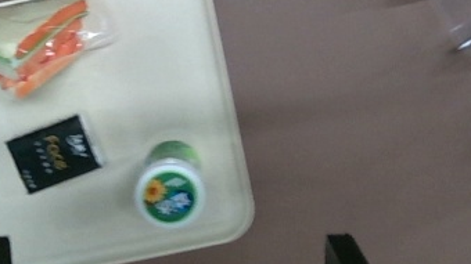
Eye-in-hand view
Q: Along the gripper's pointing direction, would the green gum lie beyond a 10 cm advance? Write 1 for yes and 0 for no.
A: 1
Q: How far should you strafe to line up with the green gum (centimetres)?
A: 2.1 cm left
